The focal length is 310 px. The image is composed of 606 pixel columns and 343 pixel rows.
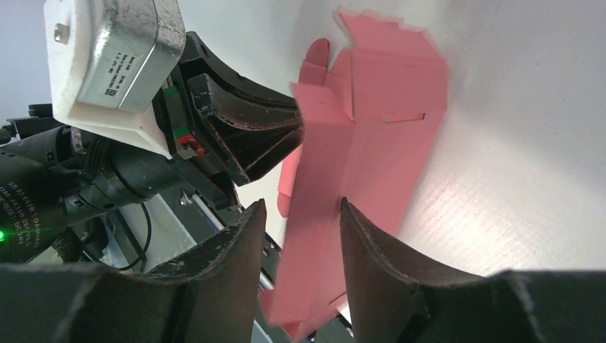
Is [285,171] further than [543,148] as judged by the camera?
Yes

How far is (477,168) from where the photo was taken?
0.19m

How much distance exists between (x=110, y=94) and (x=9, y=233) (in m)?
0.07

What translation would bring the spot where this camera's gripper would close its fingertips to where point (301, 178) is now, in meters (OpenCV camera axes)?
(0.000, -0.014, -0.009)

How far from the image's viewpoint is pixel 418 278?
0.06m

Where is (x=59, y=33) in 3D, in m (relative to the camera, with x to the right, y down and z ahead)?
(-0.073, -0.041, 0.090)

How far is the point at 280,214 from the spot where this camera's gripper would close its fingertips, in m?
0.17

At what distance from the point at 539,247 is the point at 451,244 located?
4.9cm

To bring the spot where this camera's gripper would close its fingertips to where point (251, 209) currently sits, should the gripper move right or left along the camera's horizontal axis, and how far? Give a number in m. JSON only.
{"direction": "left", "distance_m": 0.021}

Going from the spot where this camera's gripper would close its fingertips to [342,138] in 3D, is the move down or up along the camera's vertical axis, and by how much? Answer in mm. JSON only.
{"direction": "up", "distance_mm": 32}

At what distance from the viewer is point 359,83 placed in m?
0.14

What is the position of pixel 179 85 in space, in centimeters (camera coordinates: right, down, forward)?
(-6.0, -4.1, 14.7)

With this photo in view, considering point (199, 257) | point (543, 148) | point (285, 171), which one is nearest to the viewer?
point (199, 257)

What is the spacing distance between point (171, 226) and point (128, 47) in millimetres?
432

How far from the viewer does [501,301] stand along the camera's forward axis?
0.111 feet

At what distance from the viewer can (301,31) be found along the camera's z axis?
9.66 inches

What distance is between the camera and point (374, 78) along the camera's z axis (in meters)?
0.14

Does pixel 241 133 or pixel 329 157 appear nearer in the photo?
pixel 329 157

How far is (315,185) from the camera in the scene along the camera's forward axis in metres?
0.15

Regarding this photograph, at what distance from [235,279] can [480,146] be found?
0.17m

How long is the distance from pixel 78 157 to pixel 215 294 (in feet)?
0.48

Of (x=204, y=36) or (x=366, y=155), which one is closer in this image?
(x=366, y=155)

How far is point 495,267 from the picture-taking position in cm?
19.4

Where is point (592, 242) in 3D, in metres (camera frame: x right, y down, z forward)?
(0.151, 0.037, 0.161)

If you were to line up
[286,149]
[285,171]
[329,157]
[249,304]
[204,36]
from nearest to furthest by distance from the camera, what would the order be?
[249,304] < [329,157] < [286,149] < [285,171] < [204,36]

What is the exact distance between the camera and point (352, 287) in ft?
0.36

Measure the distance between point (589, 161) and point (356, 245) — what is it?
139mm
